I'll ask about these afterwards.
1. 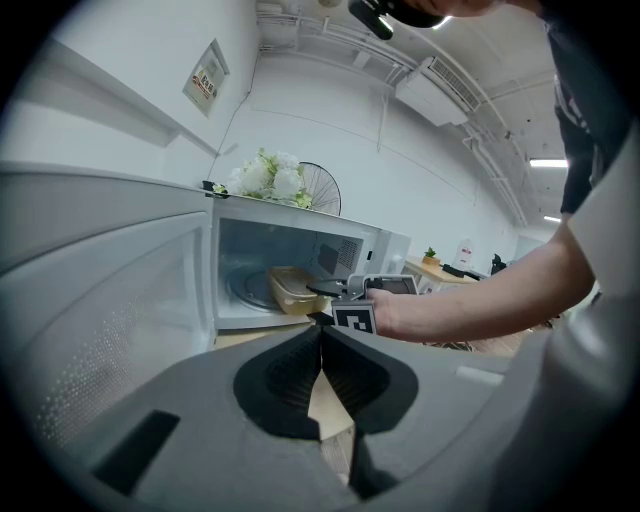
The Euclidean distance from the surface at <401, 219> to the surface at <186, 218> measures 2380 mm.
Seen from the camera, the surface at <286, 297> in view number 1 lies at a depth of 294 mm.
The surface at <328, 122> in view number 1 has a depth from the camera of 1479 mm.
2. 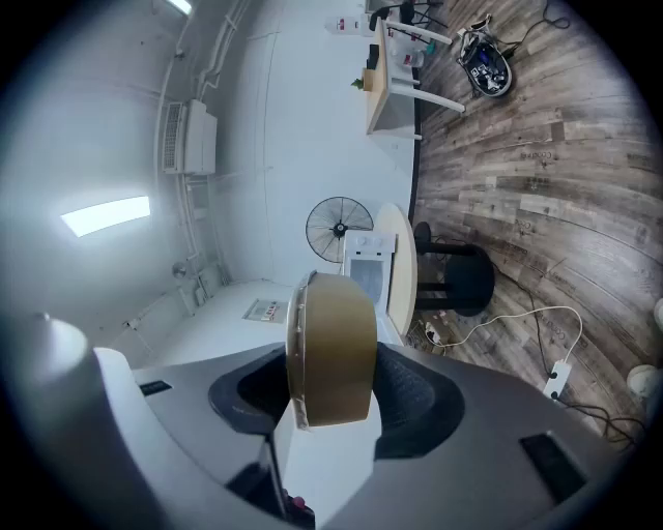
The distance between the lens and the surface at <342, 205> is 1772 mm.
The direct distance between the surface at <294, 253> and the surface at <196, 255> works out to 1464 mm.
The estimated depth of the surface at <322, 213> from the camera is 1775 mm.
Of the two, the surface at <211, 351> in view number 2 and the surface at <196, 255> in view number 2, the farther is the surface at <196, 255> in view number 2.
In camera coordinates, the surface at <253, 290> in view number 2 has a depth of 2335 mm.
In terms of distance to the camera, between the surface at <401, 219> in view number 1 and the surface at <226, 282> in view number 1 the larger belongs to the surface at <401, 219> in view number 1.
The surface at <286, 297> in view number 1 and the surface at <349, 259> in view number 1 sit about 180 mm from each other.
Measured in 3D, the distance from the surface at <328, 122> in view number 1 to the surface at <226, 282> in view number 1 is 2030 mm.
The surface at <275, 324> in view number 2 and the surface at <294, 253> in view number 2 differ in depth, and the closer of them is the surface at <275, 324> in view number 2.
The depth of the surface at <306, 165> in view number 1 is 1135 mm.
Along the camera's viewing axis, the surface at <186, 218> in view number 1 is 103 mm out.
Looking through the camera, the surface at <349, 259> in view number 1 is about 376 mm away.
